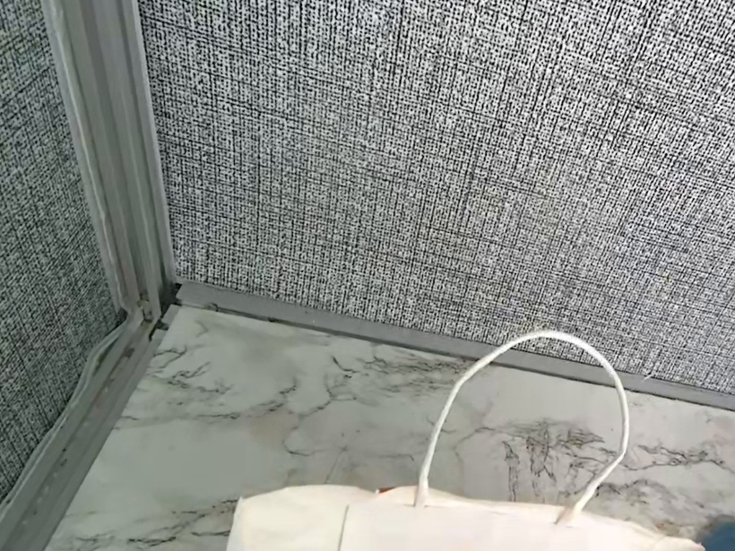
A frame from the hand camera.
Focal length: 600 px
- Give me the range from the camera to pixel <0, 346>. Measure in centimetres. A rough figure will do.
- Roughly 53 cm.
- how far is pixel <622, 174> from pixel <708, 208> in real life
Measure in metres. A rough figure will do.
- Estimated: 0.09 m.
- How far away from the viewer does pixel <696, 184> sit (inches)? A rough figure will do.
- Close to 19 in.
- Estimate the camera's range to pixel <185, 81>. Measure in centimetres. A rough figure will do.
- Around 55 cm.
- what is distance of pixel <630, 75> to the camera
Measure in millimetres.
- Depth: 443 mm.
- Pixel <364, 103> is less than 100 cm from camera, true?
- yes
